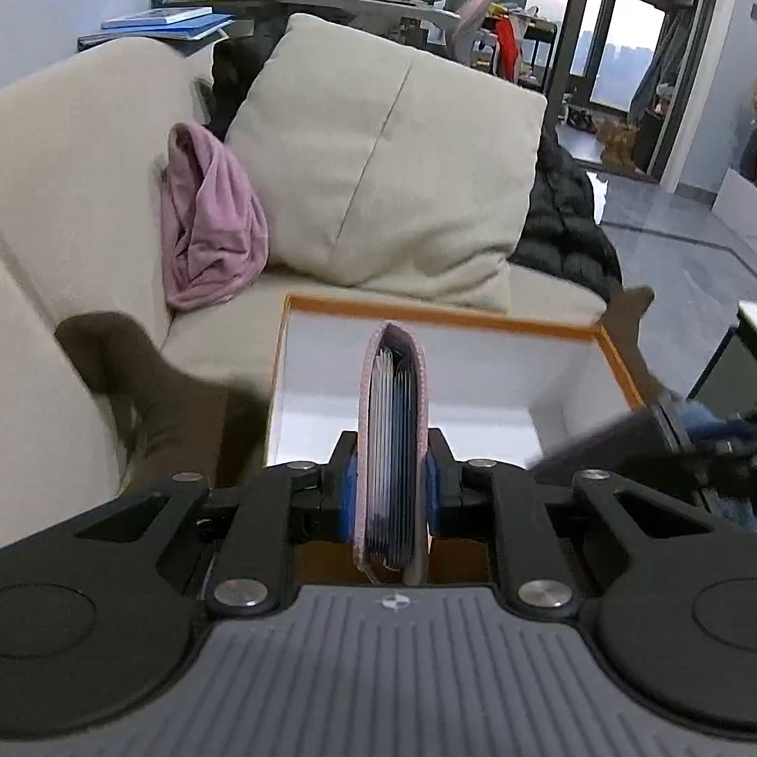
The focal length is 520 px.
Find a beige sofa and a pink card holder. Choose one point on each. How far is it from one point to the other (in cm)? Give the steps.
Beige sofa: at (11, 245), depth ≈ 32.6 cm
Pink card holder: at (392, 453), depth ≈ 13.0 cm
Gap across the image ≈ 31.2 cm
Depth gap = 32.6 − 13.0 = 19.6 cm
Distance = √(gap across the image² + depth gap²) = √(31.2² + 19.6²) = 36.8 cm
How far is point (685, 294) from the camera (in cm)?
172.9
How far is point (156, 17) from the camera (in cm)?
73.3
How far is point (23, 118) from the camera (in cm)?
37.2
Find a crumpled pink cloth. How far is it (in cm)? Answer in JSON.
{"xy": [209, 224], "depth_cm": 54.1}
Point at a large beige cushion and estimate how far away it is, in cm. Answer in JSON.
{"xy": [385, 161], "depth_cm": 63.6}
